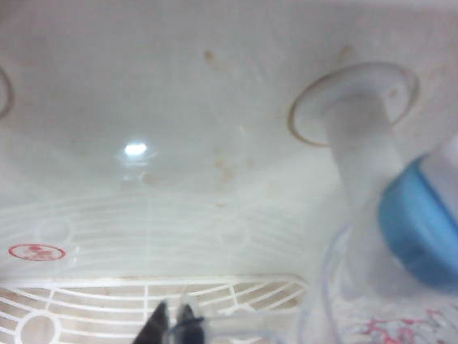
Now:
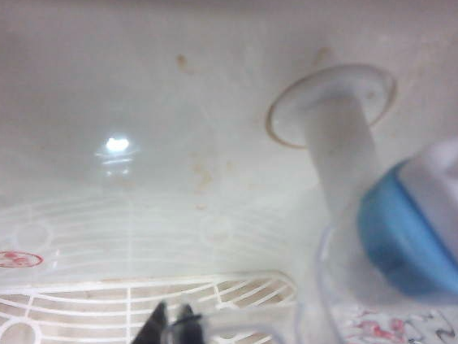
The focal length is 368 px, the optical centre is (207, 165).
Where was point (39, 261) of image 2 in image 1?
[61, 255]
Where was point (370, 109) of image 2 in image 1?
[392, 108]
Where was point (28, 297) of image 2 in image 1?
[48, 291]
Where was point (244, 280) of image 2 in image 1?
[261, 283]
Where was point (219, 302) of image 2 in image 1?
[235, 303]
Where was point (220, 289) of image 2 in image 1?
[236, 291]
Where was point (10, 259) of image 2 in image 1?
[35, 252]
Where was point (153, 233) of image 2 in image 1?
[172, 230]
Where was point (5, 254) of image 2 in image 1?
[30, 247]
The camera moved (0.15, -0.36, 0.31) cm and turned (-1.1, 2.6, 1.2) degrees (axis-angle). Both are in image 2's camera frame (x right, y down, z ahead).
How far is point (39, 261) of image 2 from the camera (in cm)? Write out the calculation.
In image 1: (61, 255)
Lens distortion: small
With the camera's turn undone = (61, 255) rotated by (1.1, -2.6, -1.2) degrees = (44, 252)
Shift in y = 252 - 261 = -9 px, too small to triangulate
Depth by eye ~ 18.8 cm
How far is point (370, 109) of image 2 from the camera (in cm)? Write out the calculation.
In image 1: (392, 108)
Lens distortion: small
With the camera's turn undone = (392, 108) rotated by (1.1, -2.6, -1.2) degrees = (371, 98)
Shift in y = 98 - 109 = -11 px
Pixels from centre = 98 - 165 = -67 px
Depth = (focal length * move down - pixels from centre * move ahead) / shift = (368 * (-0.36) - (-67) * 0.31) / (-11) = (-132.48 - (-20.77)) / (-11) = -111.71 / (-11) = 10.2 cm
